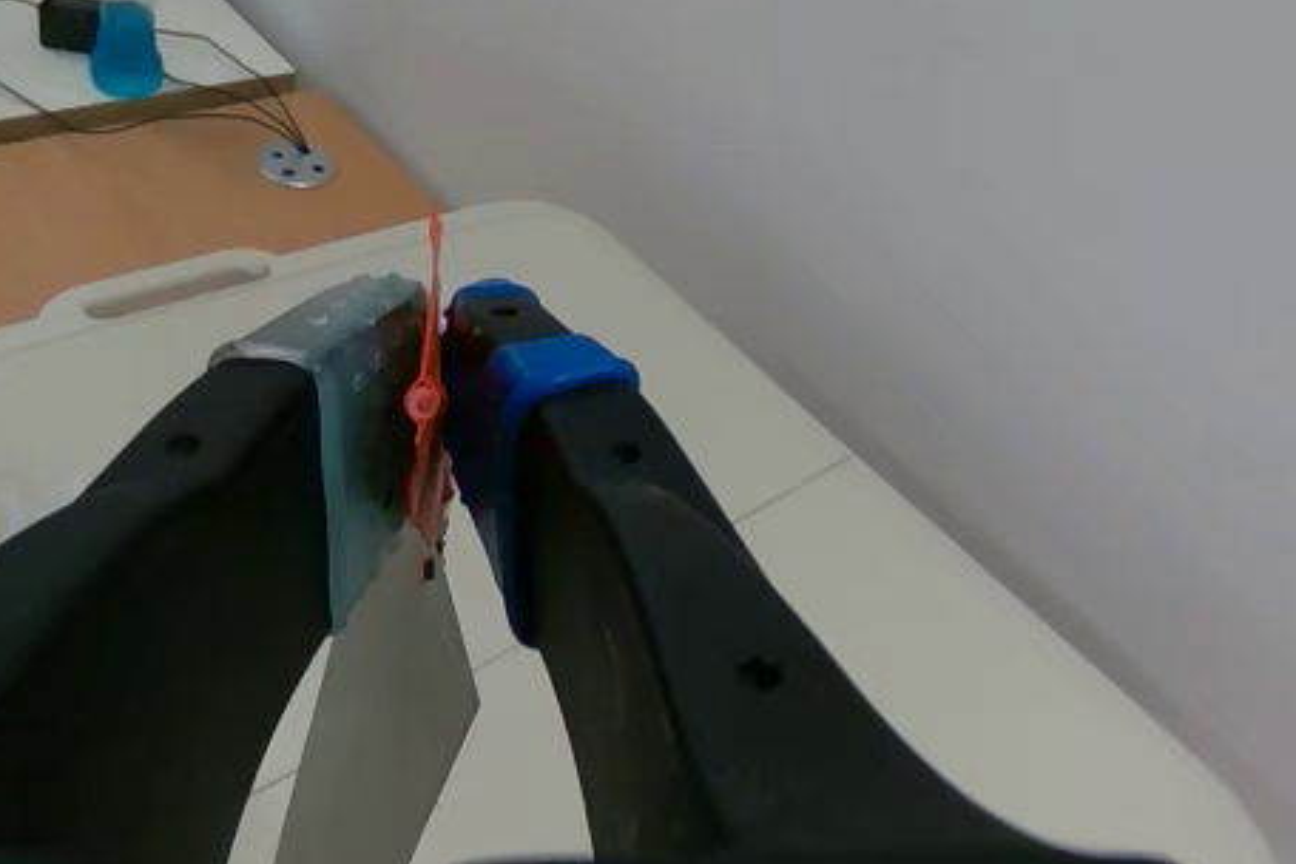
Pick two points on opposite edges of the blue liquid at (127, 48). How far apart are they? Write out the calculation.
True span ≈ 8.9 cm
Edge pixels: (127, 4), (127, 98)
Span in the image = 98 − 4 = 94 px
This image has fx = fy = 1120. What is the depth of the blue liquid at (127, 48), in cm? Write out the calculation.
Distance from the camera = focal length × true span ÷ span in the image = 1120 × 8.9 ÷ 94 = 106.0 cm
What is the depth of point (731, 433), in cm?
62.2
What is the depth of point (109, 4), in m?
1.056
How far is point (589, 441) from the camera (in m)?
0.092
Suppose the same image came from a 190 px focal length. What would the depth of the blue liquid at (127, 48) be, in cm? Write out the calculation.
Distance from the camera = focal length × true span ÷ span in the image = 190 × 8.9 ÷ 94 = 18.0 cm
